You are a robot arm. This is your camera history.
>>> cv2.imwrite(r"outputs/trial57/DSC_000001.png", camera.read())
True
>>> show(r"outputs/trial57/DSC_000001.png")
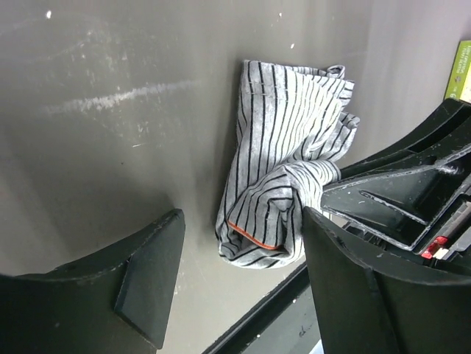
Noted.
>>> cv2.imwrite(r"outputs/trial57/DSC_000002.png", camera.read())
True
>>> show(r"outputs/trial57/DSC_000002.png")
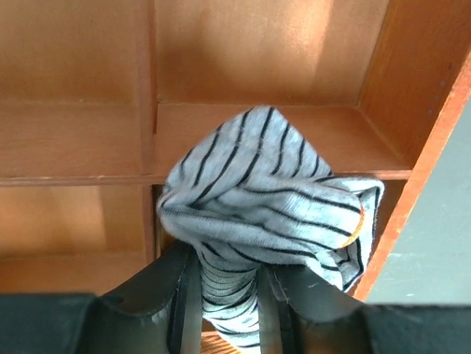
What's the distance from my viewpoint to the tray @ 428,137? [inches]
4.2 in
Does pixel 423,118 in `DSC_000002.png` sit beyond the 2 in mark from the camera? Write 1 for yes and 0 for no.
1
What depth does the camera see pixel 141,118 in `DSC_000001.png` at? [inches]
4.8 in
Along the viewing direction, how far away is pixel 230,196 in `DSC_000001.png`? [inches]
6.4 in
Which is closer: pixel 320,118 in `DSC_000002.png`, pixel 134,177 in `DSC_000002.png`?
pixel 134,177 in `DSC_000002.png`
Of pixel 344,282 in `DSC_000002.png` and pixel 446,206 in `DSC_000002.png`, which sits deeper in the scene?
pixel 446,206 in `DSC_000002.png`
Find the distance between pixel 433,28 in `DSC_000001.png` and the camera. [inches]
13.6 in
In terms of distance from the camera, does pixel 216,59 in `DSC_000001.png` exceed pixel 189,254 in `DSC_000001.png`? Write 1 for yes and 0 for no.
0
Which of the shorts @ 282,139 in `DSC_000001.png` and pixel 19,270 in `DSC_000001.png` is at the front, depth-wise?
pixel 19,270 in `DSC_000001.png`
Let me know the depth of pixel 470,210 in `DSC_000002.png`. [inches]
8.0 in
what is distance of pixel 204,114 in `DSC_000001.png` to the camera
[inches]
5.7 in
